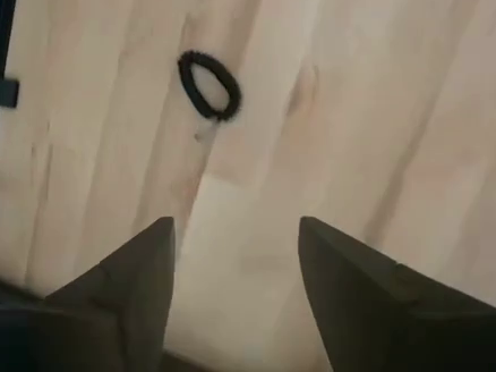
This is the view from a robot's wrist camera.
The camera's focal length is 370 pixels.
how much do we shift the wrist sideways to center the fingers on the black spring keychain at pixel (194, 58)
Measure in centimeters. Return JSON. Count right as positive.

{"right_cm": -1.9}

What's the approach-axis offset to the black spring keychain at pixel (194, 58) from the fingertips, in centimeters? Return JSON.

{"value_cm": 19.2}

